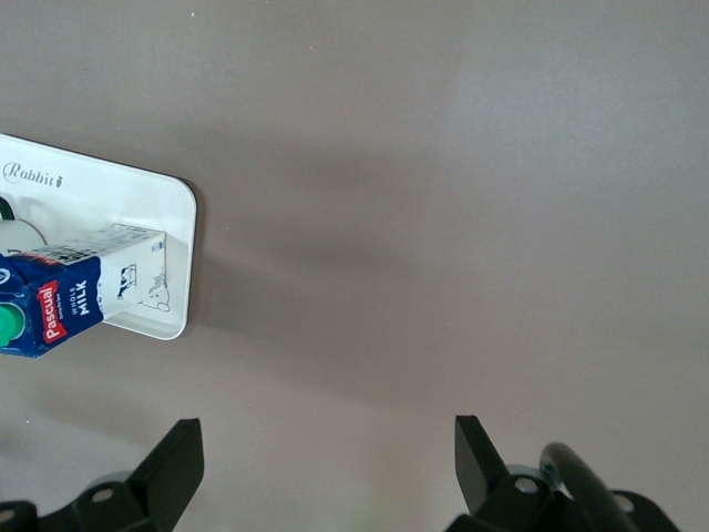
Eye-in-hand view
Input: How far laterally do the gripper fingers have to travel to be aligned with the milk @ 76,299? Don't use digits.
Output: twenty-six centimetres left
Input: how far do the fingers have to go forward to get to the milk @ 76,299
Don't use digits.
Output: twenty-six centimetres
